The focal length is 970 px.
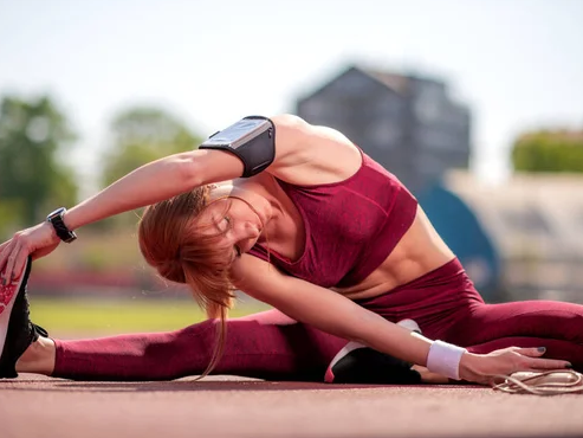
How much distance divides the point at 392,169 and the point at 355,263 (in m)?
30.4

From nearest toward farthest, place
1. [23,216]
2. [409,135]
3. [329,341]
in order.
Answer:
[329,341] → [409,135] → [23,216]

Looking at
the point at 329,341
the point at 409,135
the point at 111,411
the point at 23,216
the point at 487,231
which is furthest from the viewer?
the point at 23,216

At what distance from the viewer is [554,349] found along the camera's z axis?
3662mm

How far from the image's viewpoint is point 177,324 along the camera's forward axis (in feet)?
49.6

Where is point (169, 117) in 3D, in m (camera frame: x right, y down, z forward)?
(-10.06, -8.35, 79.90)

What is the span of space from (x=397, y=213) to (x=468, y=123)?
3252 centimetres

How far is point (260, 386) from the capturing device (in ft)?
11.3

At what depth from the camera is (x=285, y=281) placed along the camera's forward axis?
357cm

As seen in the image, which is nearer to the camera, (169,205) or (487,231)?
(169,205)

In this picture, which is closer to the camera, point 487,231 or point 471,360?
point 471,360

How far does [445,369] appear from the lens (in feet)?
11.5

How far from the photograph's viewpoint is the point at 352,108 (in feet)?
114

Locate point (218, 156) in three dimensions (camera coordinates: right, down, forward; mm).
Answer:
(-251, -212, 3310)

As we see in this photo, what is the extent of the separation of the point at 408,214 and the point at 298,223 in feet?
1.58

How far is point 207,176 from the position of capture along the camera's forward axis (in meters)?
3.26

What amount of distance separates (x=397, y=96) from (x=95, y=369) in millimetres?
30732

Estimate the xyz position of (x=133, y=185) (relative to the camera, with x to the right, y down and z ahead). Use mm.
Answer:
(-515, -110, 3148)

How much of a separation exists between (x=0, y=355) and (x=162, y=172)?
0.94 metres

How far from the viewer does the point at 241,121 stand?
139 inches

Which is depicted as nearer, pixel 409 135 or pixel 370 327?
pixel 370 327

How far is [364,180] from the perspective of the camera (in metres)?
3.77

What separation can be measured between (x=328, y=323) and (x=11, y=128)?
60.4 metres
